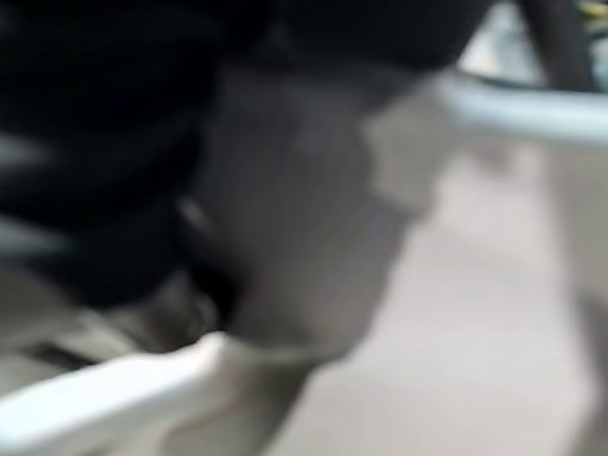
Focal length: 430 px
Question: Report the point-to-point distance between the point at (x=534, y=164) and the point at (x=394, y=92).
A) 20 millimetres B) 13 millimetres C) 32 millimetres D) 52 millimetres
Answer: C) 32 millimetres

Question: Report the point-to-point distance between the point at (x=318, y=170) and the point at (x=167, y=198).
A) 28 millimetres B) 17 millimetres C) 11 millimetres D) 7 millimetres
Answer: A) 28 millimetres

Question: Report the point-to-point distance between the point at (x=515, y=116) and the point at (x=253, y=281).
A) 34 millimetres B) 60 millimetres
Answer: B) 60 millimetres

Question: For this image, determine the depth of the point at (x=534, y=164).
A) 86 millimetres B) 153 millimetres
Answer: A) 86 millimetres

Question: what is distance of the point at (x=318, y=170) to the camera
A) 161 millimetres B) 80 millimetres
Answer: B) 80 millimetres

Question: depth of the point at (x=344, y=425)
A) 13 millimetres B) 26 millimetres C) 49 millimetres D) 92 millimetres
Answer: D) 92 millimetres

Question: Can you tell how far the point at (x=253, y=281) is from the camera?
A) 225 millimetres B) 88 millimetres C) 360 millimetres D) 141 millimetres
Answer: B) 88 millimetres

Question: distance camera the point at (x=515, y=116)
A) 84 millimetres B) 41 millimetres
Answer: A) 84 millimetres

